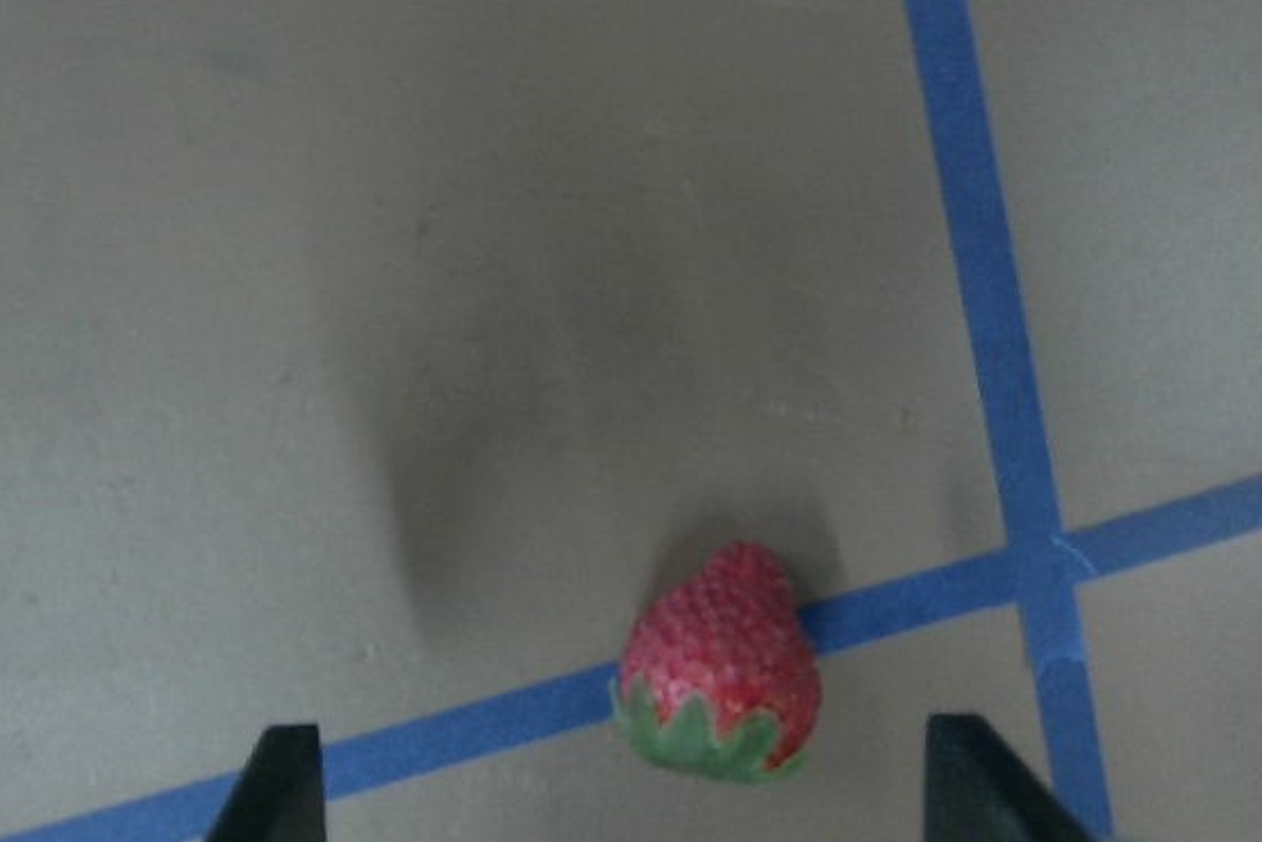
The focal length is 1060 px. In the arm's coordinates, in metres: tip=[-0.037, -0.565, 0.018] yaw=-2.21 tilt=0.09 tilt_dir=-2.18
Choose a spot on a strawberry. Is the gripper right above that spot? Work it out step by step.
Strawberry: at (719, 695)
Where the gripper would land: (615, 741)
Offset right in the picture ≈ 0.014 m
Offset up in the picture ≈ 0.012 m
Picture right, in the arm's axes = (cos(yaw), sin(yaw)) = (cos(-2.21), sin(-2.21)) = (-0.597, -0.803)
Picture up, in the arm's axes = (-sin(yaw), cos(yaw)) = (0.803, -0.597)
Move = offset right × picture right + offset up × picture up = 0.014 × (-0.597, -0.803) + 0.012 × (0.803, -0.597) = (0.001, -0.018) m
Target = tip + move = (-0.037, -0.565) + (0.001, -0.018) = (-0.036, -0.583) m
Length of the move = √(0.001² + (-0.018)²) = 0.018 m
Lined up (within 0.02 m)? 0.018 < 0.02, so yes
